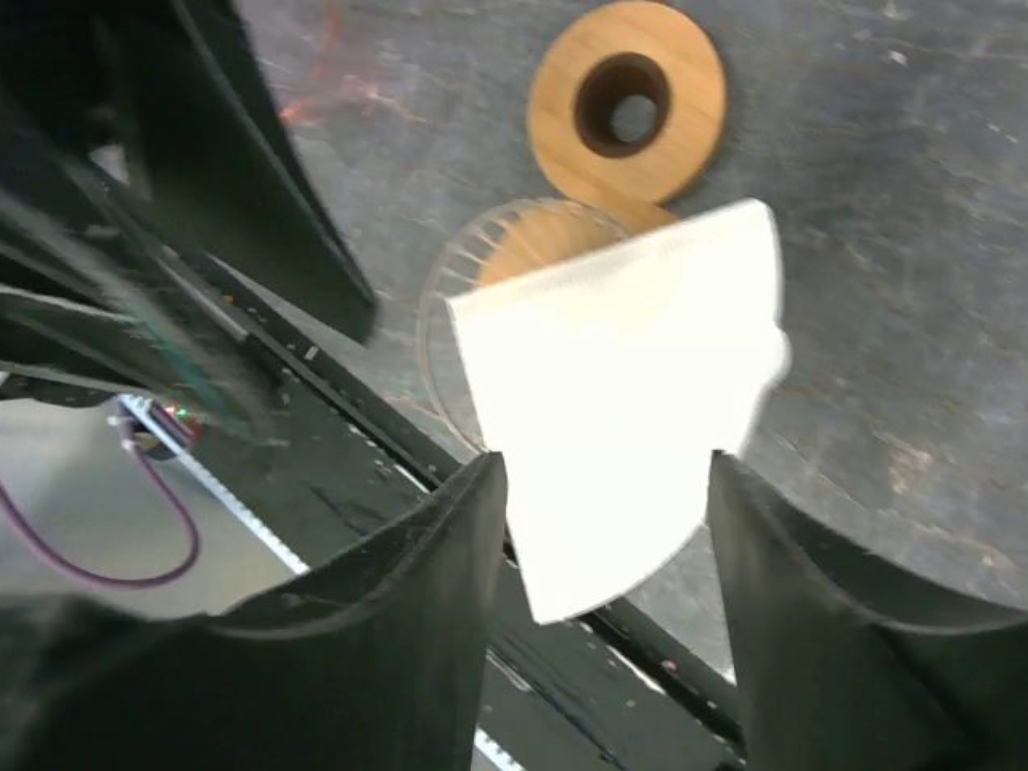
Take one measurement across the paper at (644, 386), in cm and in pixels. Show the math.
Actual size: about 9.8 cm
Edge pixels: (606, 249), (687, 540)
Size in pixels = sqrt((687 - 606)^2 + (540 - 249)^2) = 302 px
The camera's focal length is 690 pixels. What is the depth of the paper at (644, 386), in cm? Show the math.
Depth = focal length * actual size / size in pixels = 690 * 9.8 / 302 = 22.4 cm
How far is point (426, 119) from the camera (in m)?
0.48
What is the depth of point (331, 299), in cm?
18.0
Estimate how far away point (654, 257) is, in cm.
22.1
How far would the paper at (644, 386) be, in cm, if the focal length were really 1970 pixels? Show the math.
Depth = focal length * actual size / size in pixels = 1970 * 9.8 / 302 = 63.9 cm
